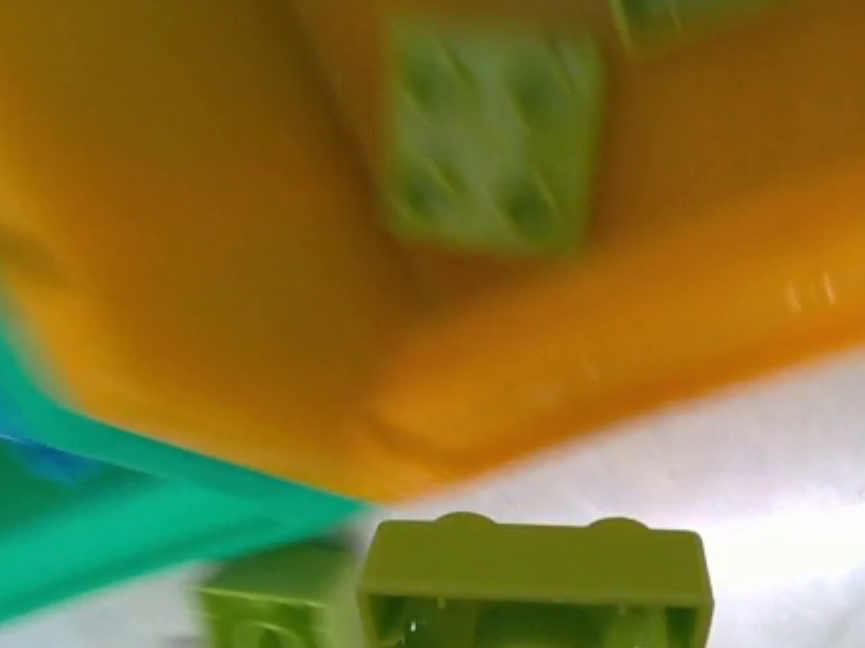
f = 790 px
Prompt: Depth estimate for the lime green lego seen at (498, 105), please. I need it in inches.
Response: about 4.6 in

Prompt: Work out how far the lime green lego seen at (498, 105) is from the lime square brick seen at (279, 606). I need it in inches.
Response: about 4.4 in

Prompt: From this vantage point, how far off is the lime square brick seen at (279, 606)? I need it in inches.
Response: about 6.6 in

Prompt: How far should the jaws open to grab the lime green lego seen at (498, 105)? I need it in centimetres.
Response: about 3.1 cm

